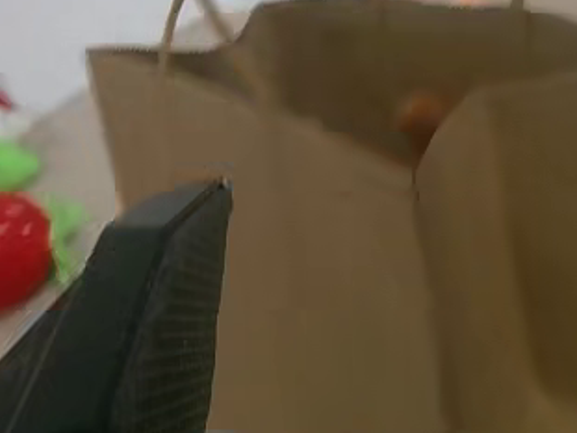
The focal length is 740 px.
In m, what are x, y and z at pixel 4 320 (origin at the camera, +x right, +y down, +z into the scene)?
(-0.149, 0.054, 0.406)

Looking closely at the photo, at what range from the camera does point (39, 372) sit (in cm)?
6.5

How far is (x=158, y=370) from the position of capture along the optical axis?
6.9 centimetres

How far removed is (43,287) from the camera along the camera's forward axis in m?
0.408

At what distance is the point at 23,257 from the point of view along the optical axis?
396 millimetres

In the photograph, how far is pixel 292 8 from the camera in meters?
0.302

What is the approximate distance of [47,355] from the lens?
66 millimetres

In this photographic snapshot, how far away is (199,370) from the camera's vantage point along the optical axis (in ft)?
0.267

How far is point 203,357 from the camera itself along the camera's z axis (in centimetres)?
8.3

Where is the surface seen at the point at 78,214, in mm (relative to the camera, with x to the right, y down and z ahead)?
(-124, -2, 451)

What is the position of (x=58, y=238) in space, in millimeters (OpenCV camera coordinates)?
(-126, 12, 420)

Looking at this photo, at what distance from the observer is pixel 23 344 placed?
6.8cm
